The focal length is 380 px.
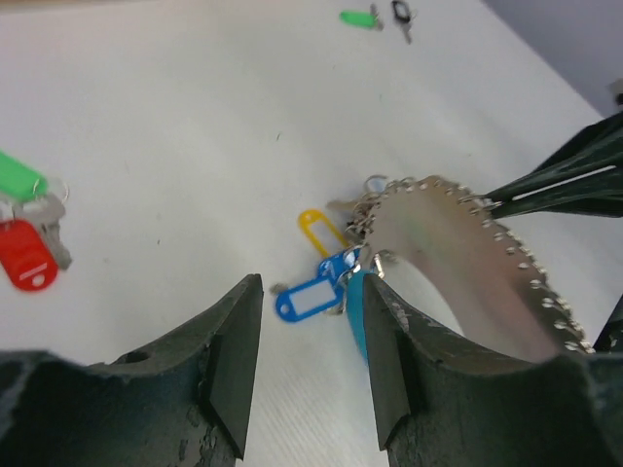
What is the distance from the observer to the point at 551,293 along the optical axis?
0.541 feet

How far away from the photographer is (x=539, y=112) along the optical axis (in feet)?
1.65

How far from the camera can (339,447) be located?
8.79 inches

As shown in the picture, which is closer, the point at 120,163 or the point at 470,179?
the point at 120,163

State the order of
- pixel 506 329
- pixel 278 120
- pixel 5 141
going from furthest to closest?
pixel 278 120 > pixel 5 141 > pixel 506 329

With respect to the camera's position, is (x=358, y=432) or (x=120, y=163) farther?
(x=120, y=163)

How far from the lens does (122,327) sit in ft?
0.70

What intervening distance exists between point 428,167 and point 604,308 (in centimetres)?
21.7

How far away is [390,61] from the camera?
17.27 inches

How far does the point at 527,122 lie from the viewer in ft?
1.57

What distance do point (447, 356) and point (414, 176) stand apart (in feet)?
1.00

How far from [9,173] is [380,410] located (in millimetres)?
251

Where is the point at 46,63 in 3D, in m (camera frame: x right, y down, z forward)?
(-0.201, -0.125, 0.278)

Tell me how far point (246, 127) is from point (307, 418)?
0.736ft

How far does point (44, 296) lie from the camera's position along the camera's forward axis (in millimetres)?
207

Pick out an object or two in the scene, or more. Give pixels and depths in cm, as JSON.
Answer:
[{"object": "loose key", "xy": [30, 264], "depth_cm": 20.9}]

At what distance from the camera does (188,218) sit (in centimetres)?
25.9

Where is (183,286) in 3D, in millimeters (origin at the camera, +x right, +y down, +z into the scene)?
(-83, 33, 236)
